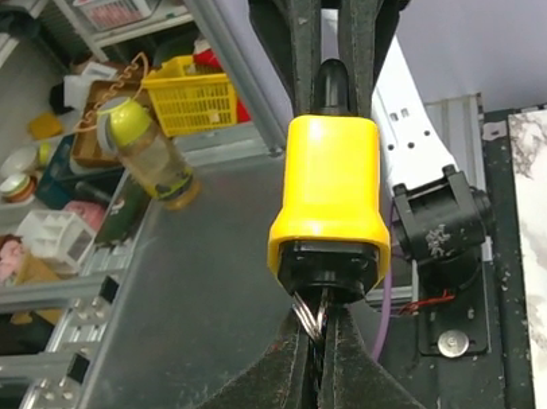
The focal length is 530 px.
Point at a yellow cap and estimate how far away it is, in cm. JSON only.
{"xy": [128, 120], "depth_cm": 67.0}
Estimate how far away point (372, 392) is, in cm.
8.7
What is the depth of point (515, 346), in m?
0.52
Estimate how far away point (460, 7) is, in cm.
63.8
